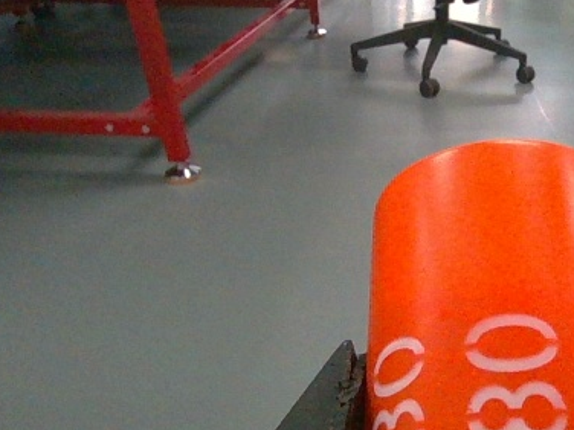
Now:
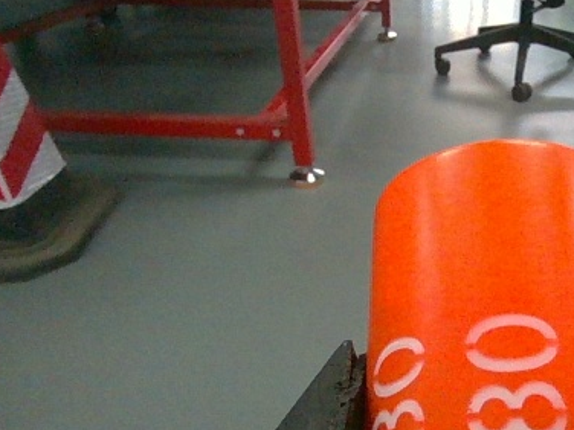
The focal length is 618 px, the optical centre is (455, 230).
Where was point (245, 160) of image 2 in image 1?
[128, 157]
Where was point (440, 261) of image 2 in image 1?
moved
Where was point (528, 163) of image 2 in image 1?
moved
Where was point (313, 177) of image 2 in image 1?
[189, 173]
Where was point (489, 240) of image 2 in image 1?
moved
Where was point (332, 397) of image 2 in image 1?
on the gripper
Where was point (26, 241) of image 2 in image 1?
out of view
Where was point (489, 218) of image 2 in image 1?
moved
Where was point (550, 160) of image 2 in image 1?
moved
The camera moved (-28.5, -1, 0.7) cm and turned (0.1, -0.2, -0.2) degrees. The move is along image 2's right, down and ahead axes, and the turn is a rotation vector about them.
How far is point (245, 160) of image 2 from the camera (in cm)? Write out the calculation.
In image 1: (128, 157)
Lens distortion: small
With the camera's turn undone = (128, 157) rotated by (-0.1, 0.2, 0.2) degrees = (131, 157)
Shift in x = 131 - 245 = -114 px
Pixels from centre = 131 - 455 = -324 px
Depth = (focal length × move right - pixels from centre × move ahead) / shift = (618 × (-28.5) - (-324) × 0.7) / (-114) = (-17613 - (-226.8)) / (-114) = -17386.2 / (-114) = 152.5 cm
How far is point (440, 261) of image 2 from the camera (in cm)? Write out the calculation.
In image 1: it moved, so can't triangulate
Estimated depth ≈ 8.3 cm
